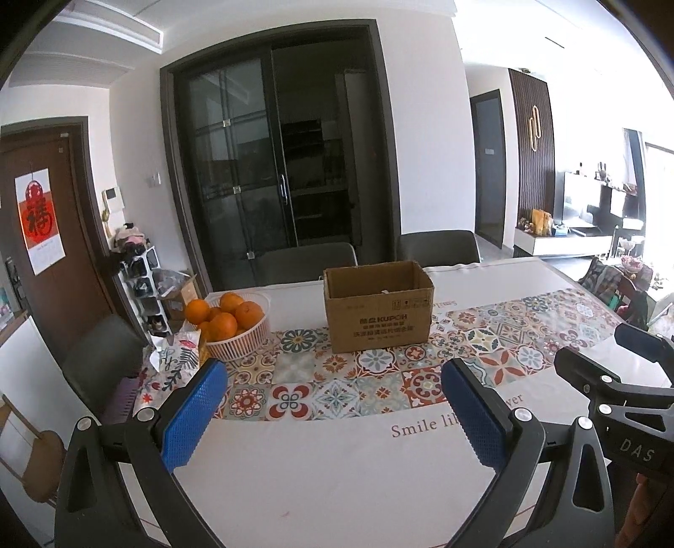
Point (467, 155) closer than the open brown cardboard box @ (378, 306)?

Nope.

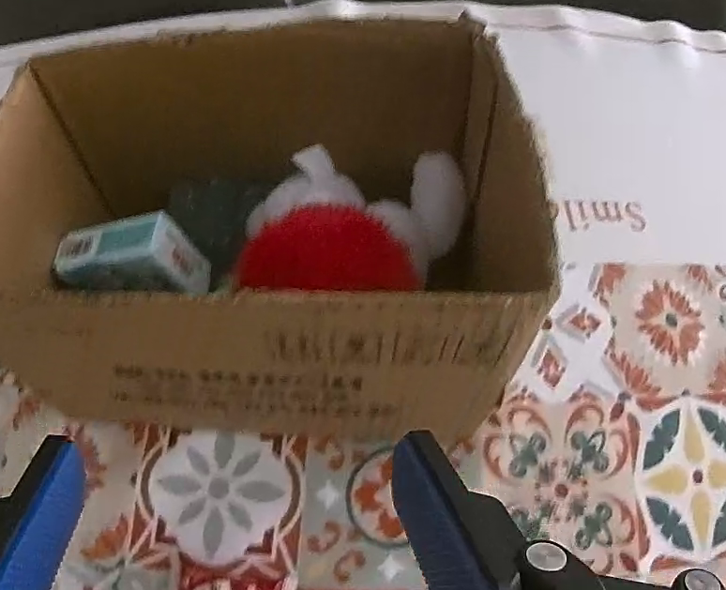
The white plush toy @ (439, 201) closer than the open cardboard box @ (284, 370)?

Nope.

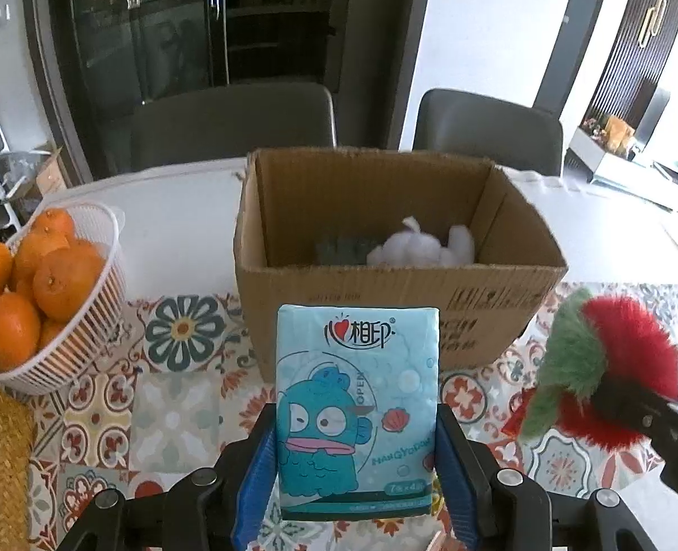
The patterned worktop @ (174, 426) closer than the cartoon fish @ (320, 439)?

Nope.

